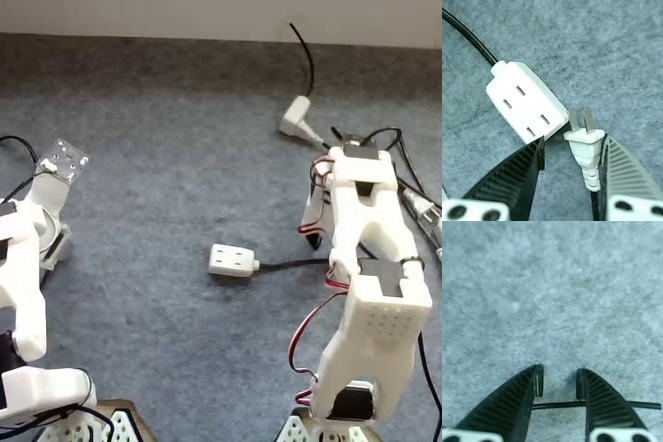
- Tell me which of the outlet block @ (526, 103) and the spot at pixel (621, 161) sits nearer to the lens.
- Going with the spot at pixel (621, 161).
- The spot at pixel (474, 107) vs the white two-prong plug @ (585, 143): how much deeper into the scene is the first?
- 4.3 cm behind.
- which one is more distant the spot at pixel (494, 51) or the spot at pixel (591, 14)
- That's the spot at pixel (494, 51).
- How far is the spot at pixel (513, 58) from me, looking through this camera?
- It's 14.1 cm away.
- Seen from the camera, which is farther off, the spot at pixel (605, 122) or the spot at pixel (458, 127)?
- The spot at pixel (458, 127) is the farther one.
- How far is the white two-prong plug @ (585, 143) located from the outlet block @ (526, 103)?
- My estimate is 4.1 cm.
